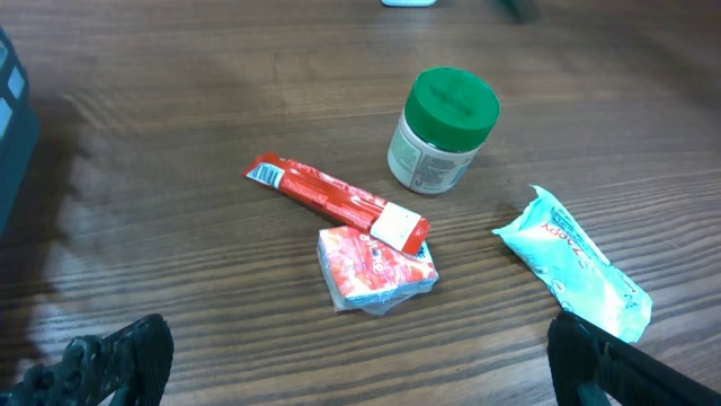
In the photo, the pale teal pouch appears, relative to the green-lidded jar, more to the right.
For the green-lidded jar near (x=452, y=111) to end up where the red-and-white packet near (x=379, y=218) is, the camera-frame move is 51 millimetres to the left, 74 millimetres down and 3 millimetres back.
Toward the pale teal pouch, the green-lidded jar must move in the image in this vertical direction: down.
